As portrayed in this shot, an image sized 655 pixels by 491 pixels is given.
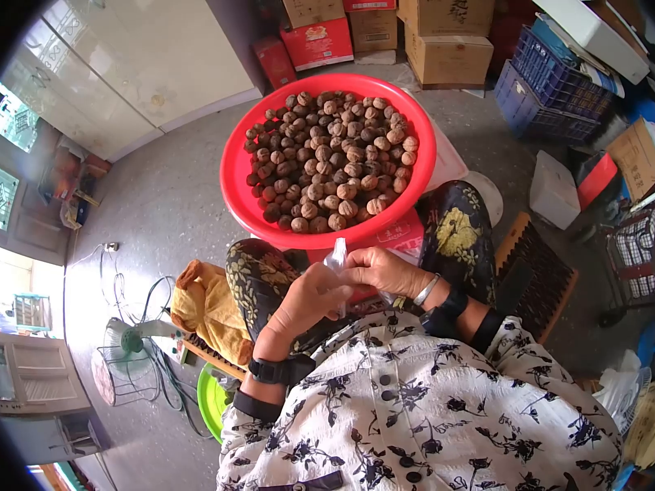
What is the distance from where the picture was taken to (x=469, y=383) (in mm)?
206

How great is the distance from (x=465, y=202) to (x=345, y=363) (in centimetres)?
35.4

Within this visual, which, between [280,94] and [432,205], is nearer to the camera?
[432,205]

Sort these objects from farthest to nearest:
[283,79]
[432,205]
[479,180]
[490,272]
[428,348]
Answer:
[283,79] > [479,180] > [432,205] > [490,272] > [428,348]

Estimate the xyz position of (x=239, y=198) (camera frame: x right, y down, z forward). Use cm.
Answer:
(-19.8, -10.6, 53.6)

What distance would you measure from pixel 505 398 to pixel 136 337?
1112mm

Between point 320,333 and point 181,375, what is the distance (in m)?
1.001

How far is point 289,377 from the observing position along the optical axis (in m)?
0.339

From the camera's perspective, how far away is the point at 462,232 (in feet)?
1.351

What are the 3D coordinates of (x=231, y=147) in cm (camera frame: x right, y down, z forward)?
(-24.2, -24.2, 56.3)

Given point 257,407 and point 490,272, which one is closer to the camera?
point 257,407

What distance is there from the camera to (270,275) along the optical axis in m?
0.475

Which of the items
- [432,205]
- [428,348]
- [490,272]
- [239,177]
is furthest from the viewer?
[239,177]

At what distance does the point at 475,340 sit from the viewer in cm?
41.8

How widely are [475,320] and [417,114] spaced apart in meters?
0.439

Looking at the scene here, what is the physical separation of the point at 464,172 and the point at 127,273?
176.9 cm

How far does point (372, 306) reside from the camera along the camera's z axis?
537mm

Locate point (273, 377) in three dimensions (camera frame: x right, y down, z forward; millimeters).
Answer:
(-81, 191, 326)

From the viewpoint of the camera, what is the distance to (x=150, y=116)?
131.7 centimetres

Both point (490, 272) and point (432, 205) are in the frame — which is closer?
point (490, 272)

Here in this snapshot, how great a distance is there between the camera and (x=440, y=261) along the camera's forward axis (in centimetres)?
42.6

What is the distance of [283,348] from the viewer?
338 mm

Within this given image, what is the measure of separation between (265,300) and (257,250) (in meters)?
0.102
